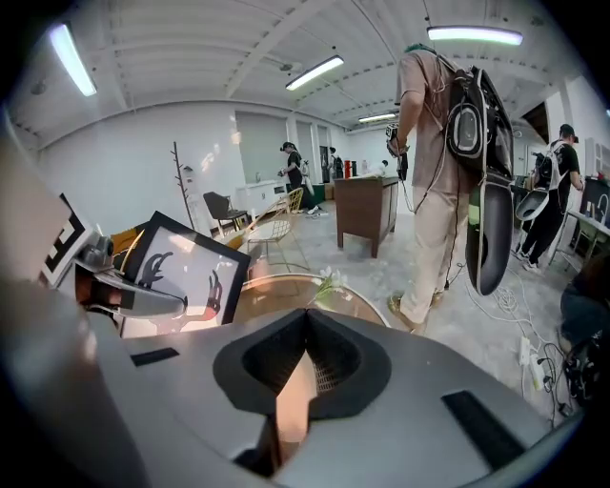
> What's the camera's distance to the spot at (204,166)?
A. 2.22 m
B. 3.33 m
A. 2.22 m
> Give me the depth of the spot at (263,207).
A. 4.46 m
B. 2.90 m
B. 2.90 m
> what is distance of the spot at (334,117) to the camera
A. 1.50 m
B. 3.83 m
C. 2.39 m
B. 3.83 m
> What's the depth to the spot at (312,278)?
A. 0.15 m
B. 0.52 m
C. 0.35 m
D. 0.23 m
B. 0.52 m
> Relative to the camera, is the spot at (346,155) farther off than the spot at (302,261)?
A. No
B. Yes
B. Yes
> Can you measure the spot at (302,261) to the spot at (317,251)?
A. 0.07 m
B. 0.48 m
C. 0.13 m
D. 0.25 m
D. 0.25 m
